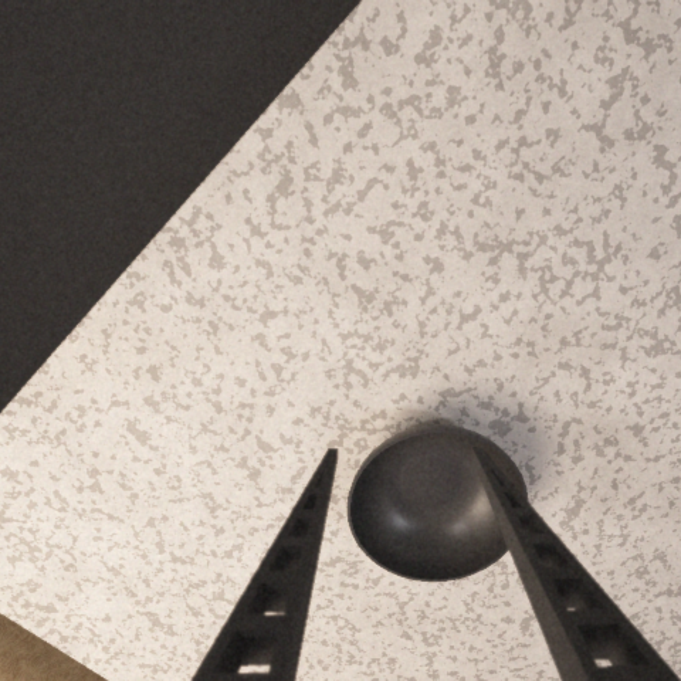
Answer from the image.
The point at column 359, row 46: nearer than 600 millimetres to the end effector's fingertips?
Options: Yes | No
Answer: Yes
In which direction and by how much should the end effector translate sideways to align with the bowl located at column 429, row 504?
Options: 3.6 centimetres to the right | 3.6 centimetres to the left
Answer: 3.6 centimetres to the right
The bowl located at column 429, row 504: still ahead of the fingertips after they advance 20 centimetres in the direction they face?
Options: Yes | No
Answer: No
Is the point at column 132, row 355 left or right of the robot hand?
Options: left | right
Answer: left
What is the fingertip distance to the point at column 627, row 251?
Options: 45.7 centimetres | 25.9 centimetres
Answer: 25.9 centimetres
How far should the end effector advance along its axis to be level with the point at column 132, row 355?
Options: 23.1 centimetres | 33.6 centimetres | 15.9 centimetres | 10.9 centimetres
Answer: 15.9 centimetres
